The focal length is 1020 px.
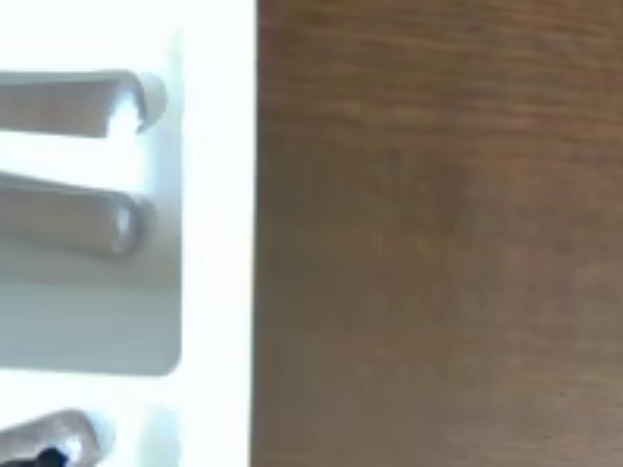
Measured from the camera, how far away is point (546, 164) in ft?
0.982

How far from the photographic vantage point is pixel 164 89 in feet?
1.044

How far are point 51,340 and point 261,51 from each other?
99mm

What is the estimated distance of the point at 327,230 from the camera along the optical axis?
0.319 m

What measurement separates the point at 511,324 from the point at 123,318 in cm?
11.2

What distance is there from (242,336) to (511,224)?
8.6 cm

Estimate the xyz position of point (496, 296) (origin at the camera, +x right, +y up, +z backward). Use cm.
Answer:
(5.7, -1.9, -31.0)

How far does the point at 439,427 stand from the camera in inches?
12.64

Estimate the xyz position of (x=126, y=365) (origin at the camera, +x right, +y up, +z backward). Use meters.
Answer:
(-0.046, -0.034, -0.291)

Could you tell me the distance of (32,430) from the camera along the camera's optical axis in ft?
1.133

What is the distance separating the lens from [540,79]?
29.5 cm

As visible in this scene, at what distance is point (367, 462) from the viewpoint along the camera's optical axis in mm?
328

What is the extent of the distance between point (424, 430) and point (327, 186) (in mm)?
82

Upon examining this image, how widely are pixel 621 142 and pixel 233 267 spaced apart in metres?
0.117

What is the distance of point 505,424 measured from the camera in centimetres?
31.6

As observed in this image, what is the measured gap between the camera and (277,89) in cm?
31.5

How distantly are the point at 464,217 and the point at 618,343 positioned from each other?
61mm

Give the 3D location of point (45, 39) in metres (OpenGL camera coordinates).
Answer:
(-0.076, 0.058, -0.322)
